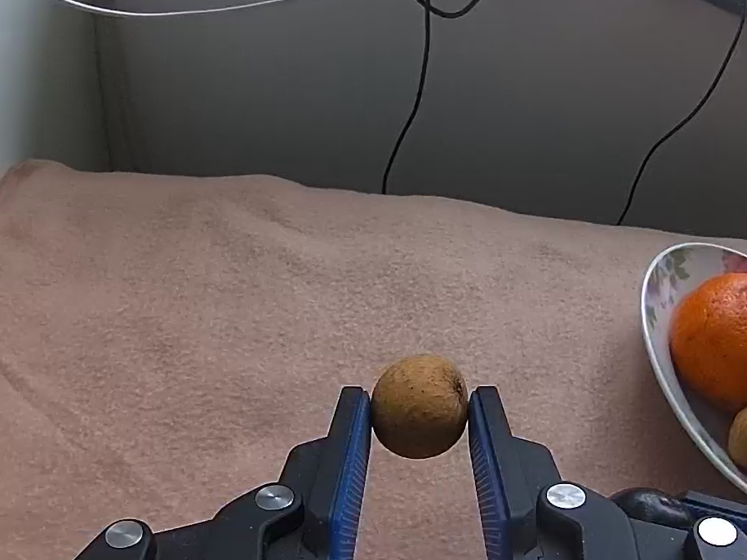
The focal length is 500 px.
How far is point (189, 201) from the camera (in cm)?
24.9
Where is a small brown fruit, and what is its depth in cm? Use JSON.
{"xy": [418, 402], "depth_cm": 11.1}
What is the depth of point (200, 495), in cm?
14.6
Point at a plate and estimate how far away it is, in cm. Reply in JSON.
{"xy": [685, 265], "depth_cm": 25.7}
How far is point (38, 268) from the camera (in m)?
0.19
